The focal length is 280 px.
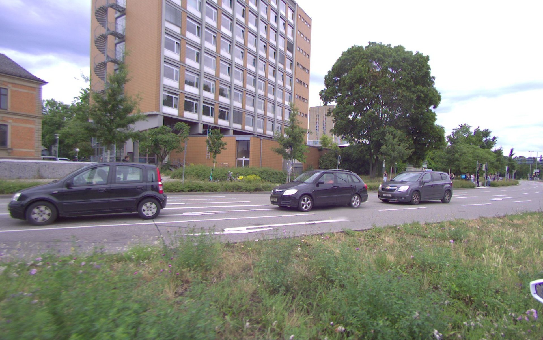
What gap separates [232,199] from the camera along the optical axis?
1244 cm

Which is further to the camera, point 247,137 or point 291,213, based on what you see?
point 247,137

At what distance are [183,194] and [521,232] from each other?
13.1 metres

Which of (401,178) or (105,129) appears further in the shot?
(105,129)

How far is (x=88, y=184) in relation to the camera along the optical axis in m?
6.92

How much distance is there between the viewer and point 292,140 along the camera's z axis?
19.8 metres

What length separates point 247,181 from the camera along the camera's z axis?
61.5 feet

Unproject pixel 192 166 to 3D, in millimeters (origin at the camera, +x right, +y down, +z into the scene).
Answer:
(-8314, -580, 28446)

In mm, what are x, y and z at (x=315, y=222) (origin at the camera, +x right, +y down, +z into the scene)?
(1085, 1240, 7181)

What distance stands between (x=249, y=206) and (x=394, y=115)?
30791 mm

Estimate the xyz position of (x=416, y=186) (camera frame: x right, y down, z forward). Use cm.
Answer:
(684, 68, 1335)

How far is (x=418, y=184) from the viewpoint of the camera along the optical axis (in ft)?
44.3

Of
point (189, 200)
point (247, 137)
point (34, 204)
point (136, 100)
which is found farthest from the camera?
point (247, 137)

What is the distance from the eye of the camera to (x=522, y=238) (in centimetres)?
524

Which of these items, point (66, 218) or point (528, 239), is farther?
point (66, 218)

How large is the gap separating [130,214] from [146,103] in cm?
3247

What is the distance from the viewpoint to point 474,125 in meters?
78.7

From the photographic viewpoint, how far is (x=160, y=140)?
32534 millimetres

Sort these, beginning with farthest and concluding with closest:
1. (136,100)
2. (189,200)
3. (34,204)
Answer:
(136,100) > (189,200) > (34,204)

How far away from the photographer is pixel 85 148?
4569 cm

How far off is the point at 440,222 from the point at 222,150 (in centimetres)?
3068

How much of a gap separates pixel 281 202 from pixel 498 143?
50195 mm

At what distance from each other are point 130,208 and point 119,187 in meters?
0.63
